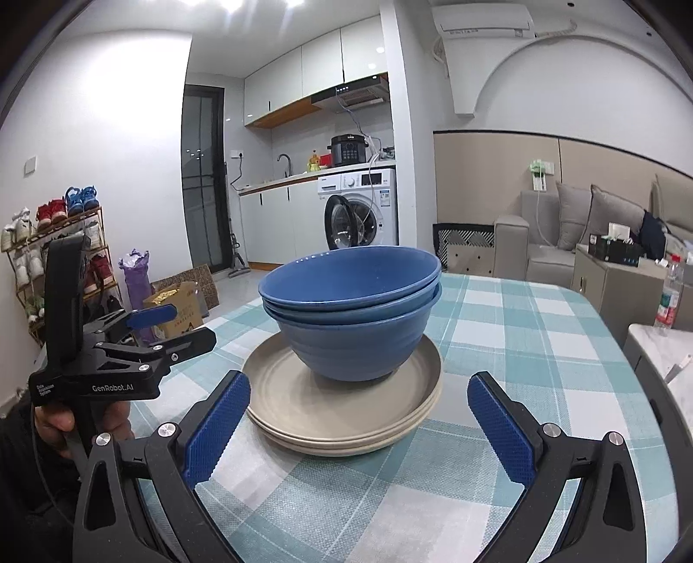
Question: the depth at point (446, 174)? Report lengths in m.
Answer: 1.90

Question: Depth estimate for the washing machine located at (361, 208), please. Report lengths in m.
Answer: 1.75

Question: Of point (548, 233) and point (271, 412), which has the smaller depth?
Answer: point (271, 412)

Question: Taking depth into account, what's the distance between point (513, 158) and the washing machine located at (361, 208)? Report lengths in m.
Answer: 1.26

